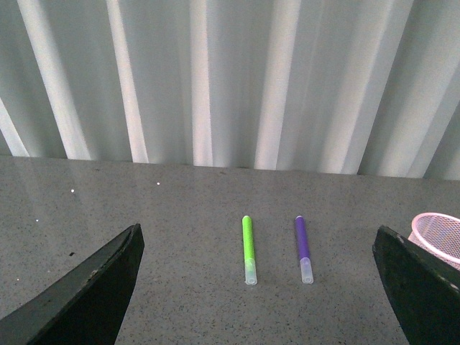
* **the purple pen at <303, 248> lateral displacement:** 10.8 cm to the right
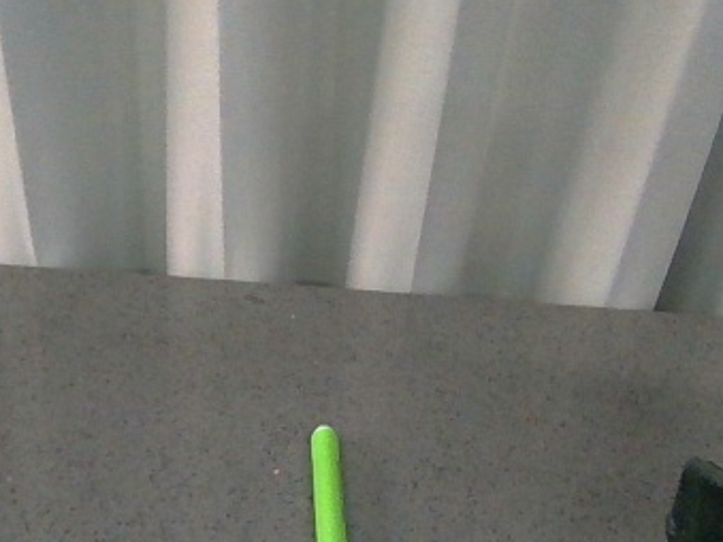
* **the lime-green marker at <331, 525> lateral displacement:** 3.8 cm to the right
